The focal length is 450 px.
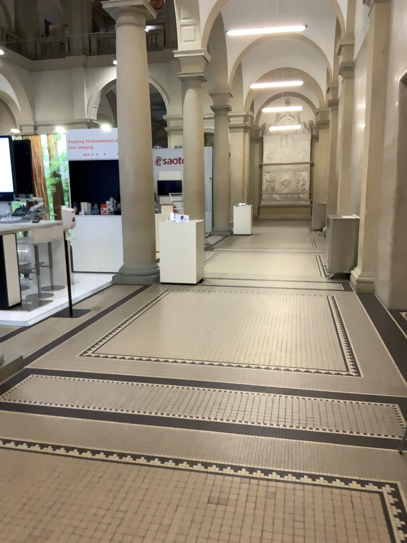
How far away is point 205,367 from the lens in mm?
3746

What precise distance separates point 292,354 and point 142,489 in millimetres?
2134

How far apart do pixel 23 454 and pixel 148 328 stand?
2.33 m

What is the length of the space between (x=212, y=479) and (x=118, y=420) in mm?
851

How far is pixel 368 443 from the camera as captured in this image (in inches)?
102

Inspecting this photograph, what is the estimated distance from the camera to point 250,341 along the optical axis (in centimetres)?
436

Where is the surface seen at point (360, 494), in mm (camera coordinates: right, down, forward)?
(739, 1071, 2123)

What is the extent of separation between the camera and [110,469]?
2367mm

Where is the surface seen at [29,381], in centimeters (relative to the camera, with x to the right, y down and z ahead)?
(-131, 88, 344)

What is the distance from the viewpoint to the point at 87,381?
3447mm

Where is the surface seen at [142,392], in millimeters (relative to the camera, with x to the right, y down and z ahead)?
(-437, 914, 3266)

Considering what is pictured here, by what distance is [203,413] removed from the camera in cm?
295

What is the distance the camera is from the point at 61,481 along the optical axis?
2270 mm

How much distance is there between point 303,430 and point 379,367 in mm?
1278

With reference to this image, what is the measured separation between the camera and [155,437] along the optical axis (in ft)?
8.79

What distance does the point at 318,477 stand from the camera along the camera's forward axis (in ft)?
7.47
